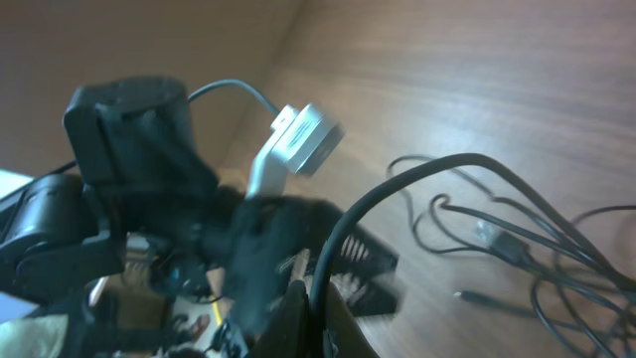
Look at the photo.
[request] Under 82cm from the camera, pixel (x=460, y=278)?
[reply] Yes
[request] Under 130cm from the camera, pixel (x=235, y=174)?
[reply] Yes
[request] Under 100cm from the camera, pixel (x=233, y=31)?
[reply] Yes
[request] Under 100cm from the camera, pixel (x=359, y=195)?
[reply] Yes
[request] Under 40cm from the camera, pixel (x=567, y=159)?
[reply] Yes
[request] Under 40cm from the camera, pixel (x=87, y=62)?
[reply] No
